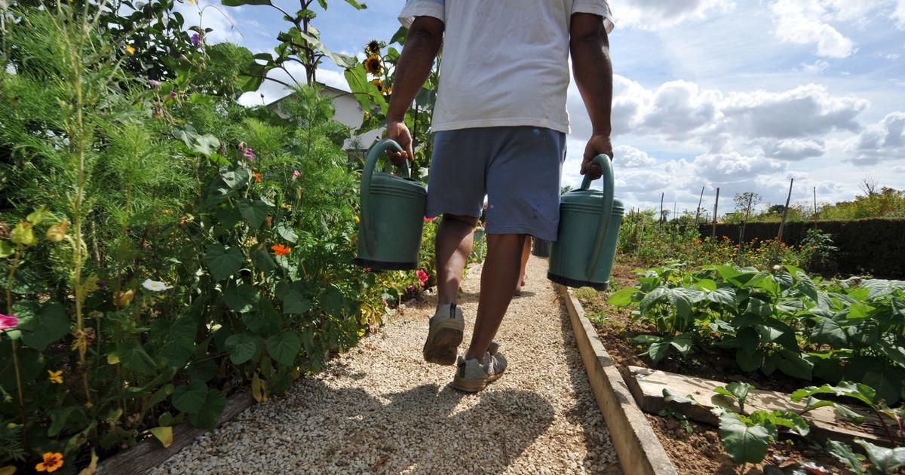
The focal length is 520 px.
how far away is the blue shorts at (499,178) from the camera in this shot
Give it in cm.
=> 165 cm.
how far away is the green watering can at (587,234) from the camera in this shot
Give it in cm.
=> 166 cm.
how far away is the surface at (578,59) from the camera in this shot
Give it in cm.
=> 174 cm.
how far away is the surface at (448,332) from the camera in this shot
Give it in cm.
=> 162 cm.
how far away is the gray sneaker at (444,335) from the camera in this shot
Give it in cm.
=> 163 cm.
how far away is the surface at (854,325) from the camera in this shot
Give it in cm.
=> 169 cm.
